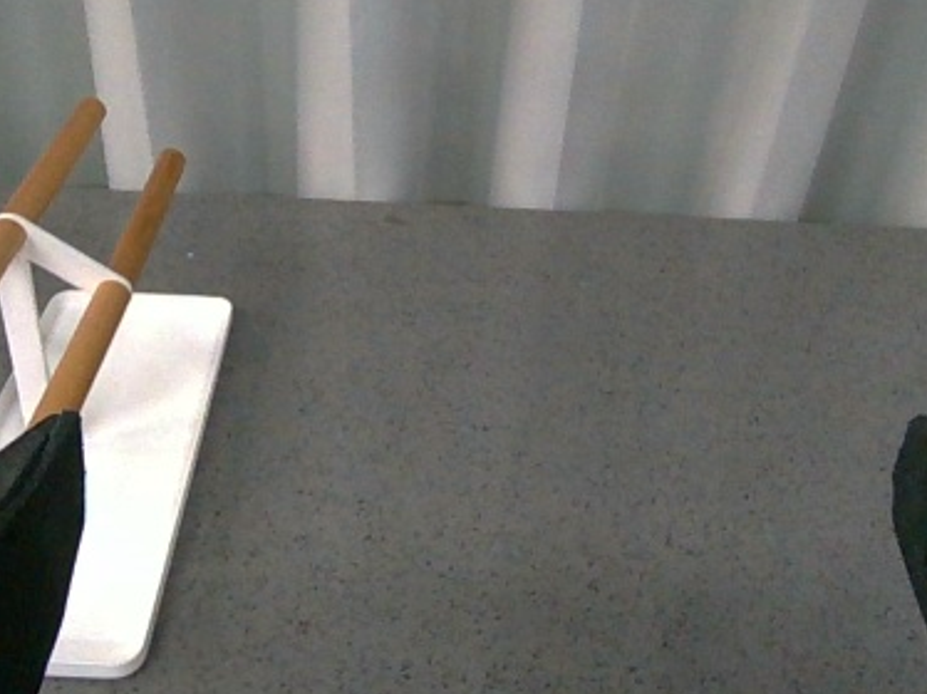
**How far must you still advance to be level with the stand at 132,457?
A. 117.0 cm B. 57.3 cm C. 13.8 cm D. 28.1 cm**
D. 28.1 cm

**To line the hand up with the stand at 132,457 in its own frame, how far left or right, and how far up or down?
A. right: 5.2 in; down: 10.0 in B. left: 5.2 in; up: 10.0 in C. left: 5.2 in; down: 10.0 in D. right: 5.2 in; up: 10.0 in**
C. left: 5.2 in; down: 10.0 in

